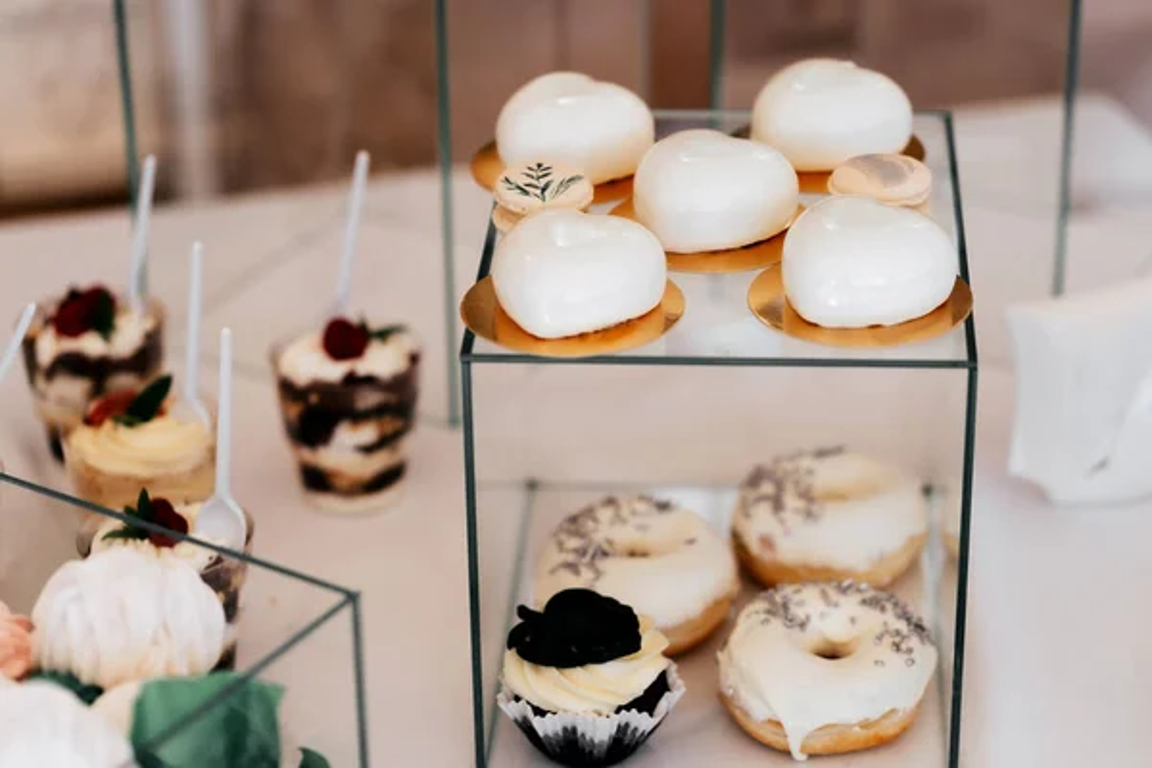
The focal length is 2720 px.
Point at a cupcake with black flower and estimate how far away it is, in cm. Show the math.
Pixel: (586, 678)
Edge pixels: (517, 613), (651, 732)
Span in pixels = √((651 - 517)² + (732 - 613)²) = 179 px
Real span ≈ 7.3 cm
Depth = focal length · real span / span in pixels = 2720 · 7.3 / 179 = 110.9 cm
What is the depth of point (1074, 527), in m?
1.301
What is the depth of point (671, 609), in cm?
117.4
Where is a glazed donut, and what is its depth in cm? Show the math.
Pixel: (826, 669)
Edge pixels: (720, 678), (936, 657)
Span in pixels = √((936 - 720)² + (678 - 657)²) = 217 px
Real span ≈ 8.9 cm
Depth = focal length · real span / span in pixels = 2720 · 8.9 / 217 = 111.6 cm
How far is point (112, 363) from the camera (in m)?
1.342
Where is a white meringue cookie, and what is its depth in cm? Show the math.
Pixel: (127, 619)
Edge pixels: (33, 619), (223, 621)
Span in pixels = √((223 - 33)² + (621 - 619)²) = 190 px
Real span ≈ 6.9 cm
Depth = focal length · real span / span in pixels = 2720 · 6.9 / 190 = 98.8 cm
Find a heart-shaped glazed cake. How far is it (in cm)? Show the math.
Pixel: (576, 273)
Edge pixels: (492, 277), (667, 267)
Span in pixels = √((667 - 492)² + (277 - 267)²) = 175 px
Real span ≈ 6.7 cm
Depth = focal length · real span / span in pixels = 2720 · 6.7 / 175 = 104.1 cm
